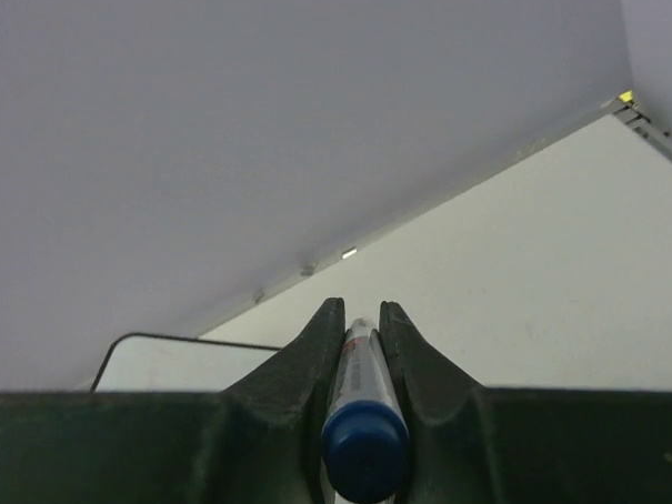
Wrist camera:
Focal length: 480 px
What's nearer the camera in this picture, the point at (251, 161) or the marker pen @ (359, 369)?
marker pen @ (359, 369)
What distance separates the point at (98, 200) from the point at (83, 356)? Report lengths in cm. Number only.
36.0
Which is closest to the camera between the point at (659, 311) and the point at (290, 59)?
point at (659, 311)
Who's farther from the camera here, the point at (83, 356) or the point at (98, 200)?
point at (83, 356)
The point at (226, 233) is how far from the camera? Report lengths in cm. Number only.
74.0
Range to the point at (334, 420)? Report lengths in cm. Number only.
7.4
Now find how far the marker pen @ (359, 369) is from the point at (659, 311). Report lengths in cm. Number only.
45.9
